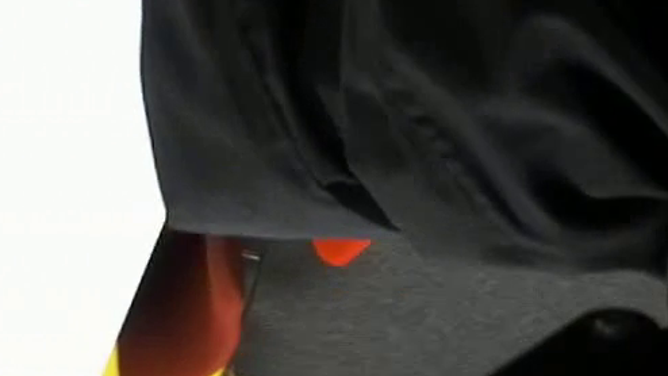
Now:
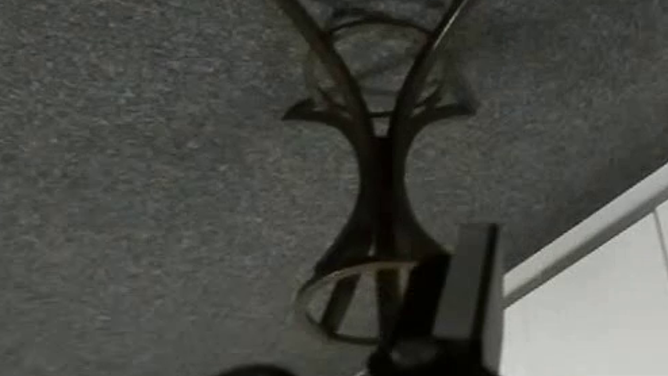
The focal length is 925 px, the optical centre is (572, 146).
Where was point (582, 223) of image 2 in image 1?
out of view
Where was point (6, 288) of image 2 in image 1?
[414, 254]
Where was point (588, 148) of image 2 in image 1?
out of view
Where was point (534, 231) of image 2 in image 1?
out of view
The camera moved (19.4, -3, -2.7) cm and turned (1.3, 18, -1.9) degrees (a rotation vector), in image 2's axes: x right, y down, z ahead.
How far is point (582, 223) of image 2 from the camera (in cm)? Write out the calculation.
Match in image 1: out of view, so can't triangulate
Depth by eye ≈ 239.1 cm
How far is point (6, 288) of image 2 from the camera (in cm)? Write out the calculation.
Match in image 1: (414, 254)
Lens distortion: small
Corrected for the turn = (414, 254) rotated by (-1.3, -18, 1.9) degrees = (81, 278)
Parallax in x = 81 - 6 = 75 px
Pixels from centre = 81 - 572 = -491 px
Depth = (focal length · move right - pixels from centre · move ahead) / parallax = (925 · 19.4 - (-491) · (-2.7)) / 75 = (17945 - 1325.7) / 75 = 16619.3 / 75 = 221.6 cm
